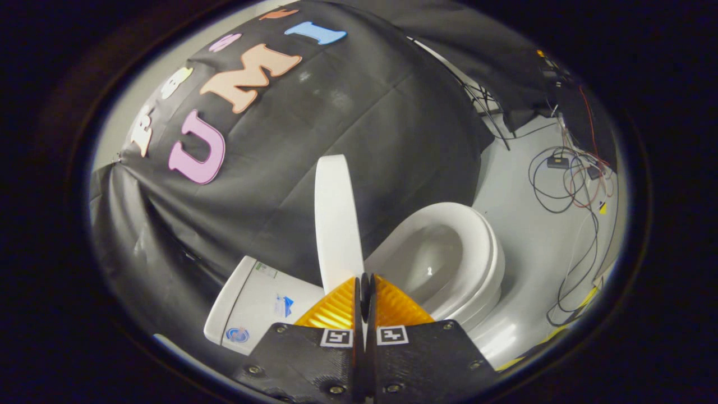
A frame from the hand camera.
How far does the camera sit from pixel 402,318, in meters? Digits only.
0.083
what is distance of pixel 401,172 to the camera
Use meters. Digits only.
0.694
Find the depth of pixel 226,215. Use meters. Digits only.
0.639
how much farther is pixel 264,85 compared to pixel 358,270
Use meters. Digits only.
0.342
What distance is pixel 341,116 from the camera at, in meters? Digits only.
0.596
